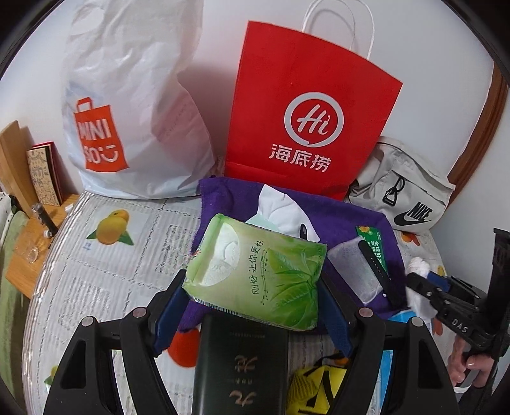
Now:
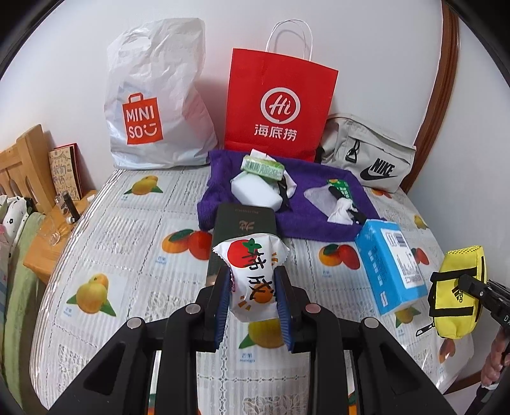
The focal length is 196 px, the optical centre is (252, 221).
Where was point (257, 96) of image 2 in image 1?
[280, 102]
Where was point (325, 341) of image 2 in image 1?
on the gripper
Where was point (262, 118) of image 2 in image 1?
[284, 137]
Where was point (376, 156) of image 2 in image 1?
[417, 199]
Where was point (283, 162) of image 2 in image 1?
[305, 201]
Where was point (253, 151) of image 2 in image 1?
[266, 187]
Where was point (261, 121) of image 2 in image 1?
[281, 140]
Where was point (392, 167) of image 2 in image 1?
[430, 211]
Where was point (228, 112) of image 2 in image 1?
[232, 121]
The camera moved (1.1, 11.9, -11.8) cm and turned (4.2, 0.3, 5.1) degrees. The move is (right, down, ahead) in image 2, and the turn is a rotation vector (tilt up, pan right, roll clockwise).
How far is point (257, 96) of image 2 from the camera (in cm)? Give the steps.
Match in image 1: (280, 102)
Lens distortion: too large to triangulate
Estimated depth ~ 34.6 cm
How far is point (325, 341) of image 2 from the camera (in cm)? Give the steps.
Match in image 1: it moves with the camera, so can't triangulate
Estimated depth ~ 5.8 cm
